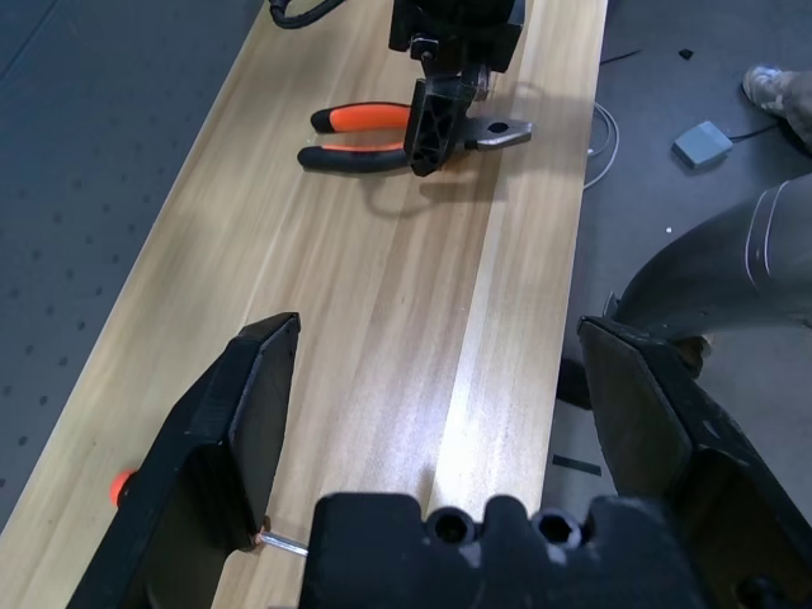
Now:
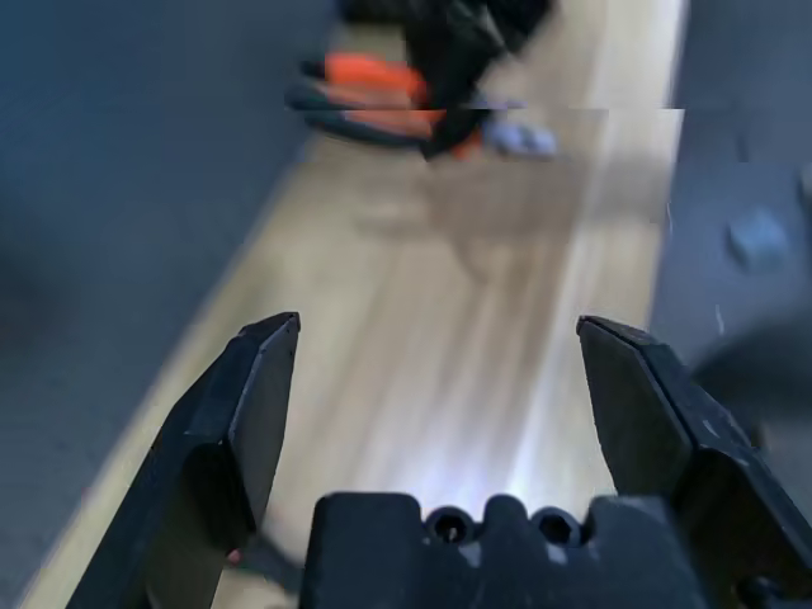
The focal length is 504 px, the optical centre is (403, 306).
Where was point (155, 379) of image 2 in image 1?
[86, 358]
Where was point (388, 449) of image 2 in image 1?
[330, 403]
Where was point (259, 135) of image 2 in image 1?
[165, 87]
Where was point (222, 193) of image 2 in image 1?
[131, 154]
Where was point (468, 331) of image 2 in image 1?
[402, 276]
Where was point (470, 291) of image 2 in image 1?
[401, 235]
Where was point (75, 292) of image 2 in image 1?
out of view
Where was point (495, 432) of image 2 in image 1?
[434, 374]
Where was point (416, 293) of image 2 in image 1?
[348, 242]
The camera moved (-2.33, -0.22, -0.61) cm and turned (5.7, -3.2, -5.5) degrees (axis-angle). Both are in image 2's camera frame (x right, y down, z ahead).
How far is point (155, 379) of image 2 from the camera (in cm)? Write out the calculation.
Match in image 1: (86, 358)
Lens distortion: small
With the camera's turn undone = (86, 358) rotated by (-5.7, 3.2, 5.5) degrees = (115, 378)
Parallax in x = 115 − 155 = -40 px
Pixels from centre = 115 − 403 = -288 px
Depth = (focal length × move right − pixels from centre × move ahead) ÷ parallax = (504 × (-2.33) − (-288) × (-0.61)) ÷ (-40) = (-1174.32 − 175.68) ÷ (-40) = -1350 ÷ (-40) = 33.8 cm
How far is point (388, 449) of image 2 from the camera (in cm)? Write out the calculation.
Match in image 1: (330, 403)
Lens distortion: small
With the camera's turn undone = (330, 403) rotated by (-5.7, 3.2, 5.5) degrees = (346, 449)
Parallax in x = 346 − 388 = -42 px
Pixels from centre = 346 − 403 = -57 px
Depth = (focal length × move right − pixels from centre × move ahead) ÷ parallax = (504 × (-2.33) − (-57) × (-0.61)) ÷ (-42) = (-1174.32 − 34.77) ÷ (-42) = -1209.09 ÷ (-42) = 28.8 cm
